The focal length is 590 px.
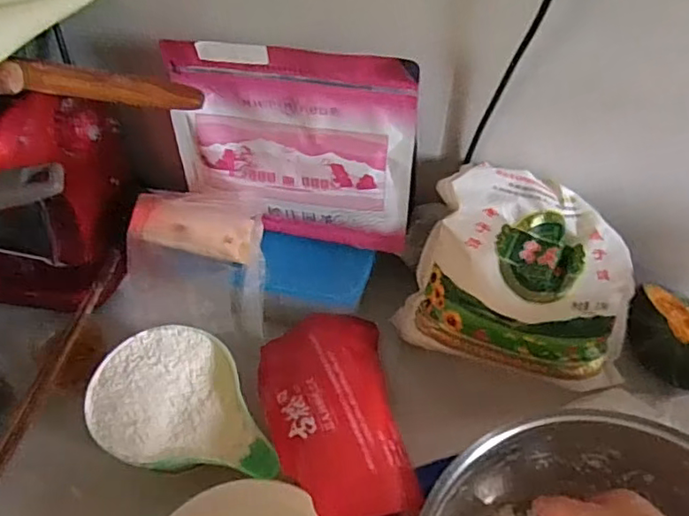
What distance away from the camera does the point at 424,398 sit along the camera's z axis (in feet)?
2.243

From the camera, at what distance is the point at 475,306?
549 millimetres

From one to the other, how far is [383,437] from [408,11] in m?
0.364

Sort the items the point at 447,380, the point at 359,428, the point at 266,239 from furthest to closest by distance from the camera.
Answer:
the point at 447,380, the point at 266,239, the point at 359,428

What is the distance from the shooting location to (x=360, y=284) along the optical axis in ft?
1.984

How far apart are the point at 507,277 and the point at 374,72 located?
220mm

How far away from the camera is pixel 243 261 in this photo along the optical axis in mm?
582

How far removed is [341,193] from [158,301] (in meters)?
0.213

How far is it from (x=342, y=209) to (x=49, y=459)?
14.23 inches

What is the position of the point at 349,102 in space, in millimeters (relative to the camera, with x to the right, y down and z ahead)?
(5, -143, 544)

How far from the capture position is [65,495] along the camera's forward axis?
533mm

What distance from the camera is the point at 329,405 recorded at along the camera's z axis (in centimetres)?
49.5

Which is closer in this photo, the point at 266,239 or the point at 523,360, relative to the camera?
the point at 523,360

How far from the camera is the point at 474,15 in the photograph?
19.92 inches

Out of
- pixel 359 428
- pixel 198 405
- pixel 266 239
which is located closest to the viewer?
pixel 359 428

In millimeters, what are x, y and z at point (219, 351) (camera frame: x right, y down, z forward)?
(-116, 87, 551)

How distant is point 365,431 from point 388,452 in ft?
0.080

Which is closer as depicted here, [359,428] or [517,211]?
[359,428]

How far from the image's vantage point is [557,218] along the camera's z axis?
1.803 ft

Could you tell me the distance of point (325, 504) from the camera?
427mm

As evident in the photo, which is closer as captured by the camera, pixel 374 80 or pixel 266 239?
pixel 374 80

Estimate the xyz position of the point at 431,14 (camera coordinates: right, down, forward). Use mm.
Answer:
(75, -211, 514)

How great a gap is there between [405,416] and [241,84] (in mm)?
403
